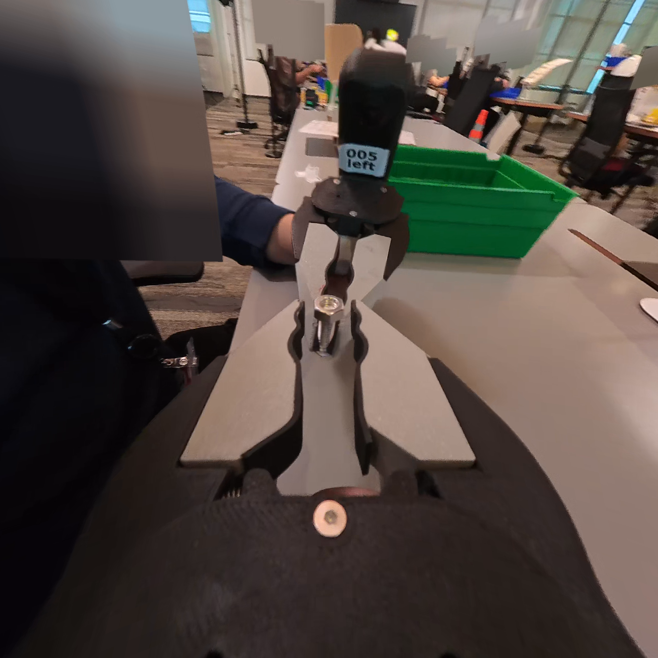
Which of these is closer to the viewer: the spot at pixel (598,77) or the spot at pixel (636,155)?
spot at pixel (636,155)
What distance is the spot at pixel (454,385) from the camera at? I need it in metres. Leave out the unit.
0.084
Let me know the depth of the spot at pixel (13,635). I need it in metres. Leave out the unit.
0.218
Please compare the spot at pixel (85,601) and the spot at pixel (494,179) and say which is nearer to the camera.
spot at pixel (85,601)
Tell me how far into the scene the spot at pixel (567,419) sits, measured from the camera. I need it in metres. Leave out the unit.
0.238
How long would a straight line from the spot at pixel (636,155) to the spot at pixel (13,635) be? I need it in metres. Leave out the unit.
3.444
